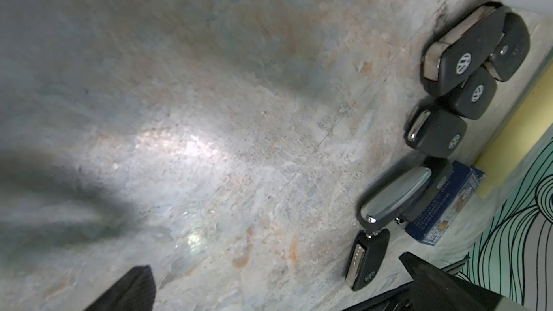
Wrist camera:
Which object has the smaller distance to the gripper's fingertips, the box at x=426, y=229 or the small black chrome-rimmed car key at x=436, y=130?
small black chrome-rimmed car key

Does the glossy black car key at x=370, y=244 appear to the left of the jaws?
no

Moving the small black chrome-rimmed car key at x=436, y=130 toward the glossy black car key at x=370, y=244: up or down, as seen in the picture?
down

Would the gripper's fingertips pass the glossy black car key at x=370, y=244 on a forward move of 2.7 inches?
no

